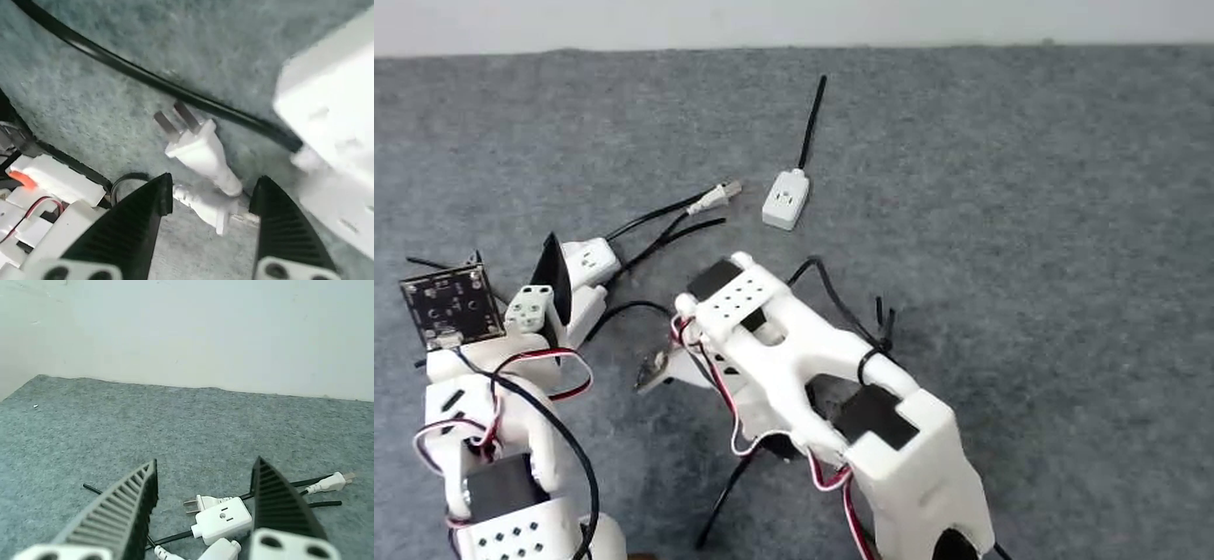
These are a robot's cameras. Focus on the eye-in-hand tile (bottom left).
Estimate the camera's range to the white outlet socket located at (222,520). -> Somewhere near 24.9 cm.
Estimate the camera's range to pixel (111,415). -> Somewhere near 43.1 cm.
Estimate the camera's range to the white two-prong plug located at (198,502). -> Somewhere near 28.0 cm.
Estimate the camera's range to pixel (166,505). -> Somewhere near 28.9 cm.
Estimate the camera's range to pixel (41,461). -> Somewhere near 35.6 cm.
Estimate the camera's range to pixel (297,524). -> Somewhere near 8.1 cm.
